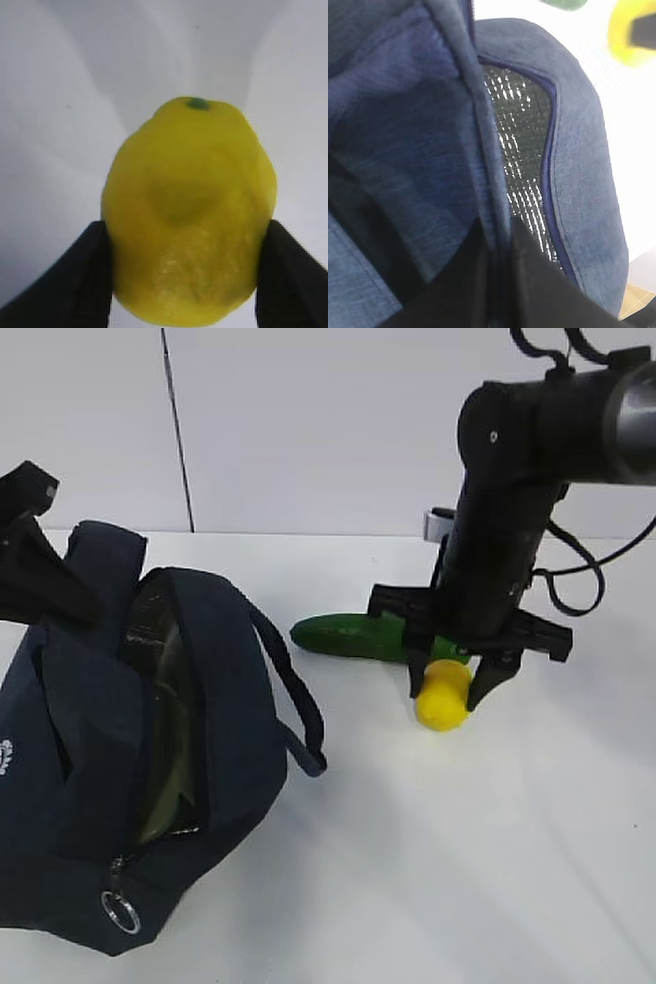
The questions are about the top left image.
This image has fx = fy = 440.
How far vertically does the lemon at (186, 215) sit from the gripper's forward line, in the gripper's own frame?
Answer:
Up by 19 millimetres
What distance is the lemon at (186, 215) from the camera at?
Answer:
102 millimetres
